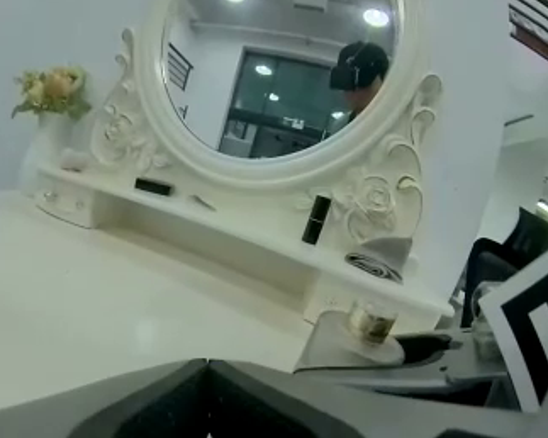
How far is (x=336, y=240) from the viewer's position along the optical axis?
16.76 inches

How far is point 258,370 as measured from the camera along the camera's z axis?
0.303ft

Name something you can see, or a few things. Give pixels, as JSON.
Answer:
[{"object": "ornate oval mirror", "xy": [284, 41]}]

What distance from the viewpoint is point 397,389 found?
11.6cm

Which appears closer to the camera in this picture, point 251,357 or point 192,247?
point 251,357

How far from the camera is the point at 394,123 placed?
40.6 centimetres

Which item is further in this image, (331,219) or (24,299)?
(331,219)

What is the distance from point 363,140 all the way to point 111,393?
0.45m

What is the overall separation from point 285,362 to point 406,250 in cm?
25.8

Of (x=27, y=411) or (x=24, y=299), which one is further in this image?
(x=24, y=299)

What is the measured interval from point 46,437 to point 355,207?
439mm

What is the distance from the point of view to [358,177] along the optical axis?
42.6 cm

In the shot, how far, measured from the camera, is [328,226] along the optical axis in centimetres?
42.6

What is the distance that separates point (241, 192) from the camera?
45.3 cm

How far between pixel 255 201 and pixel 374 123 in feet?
0.77

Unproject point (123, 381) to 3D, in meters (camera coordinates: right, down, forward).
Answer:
(-0.051, 0.058, 0.070)

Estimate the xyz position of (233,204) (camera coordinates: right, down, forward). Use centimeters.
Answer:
(-7.2, -2.6, 45.3)

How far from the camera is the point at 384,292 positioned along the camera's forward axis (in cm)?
31.5
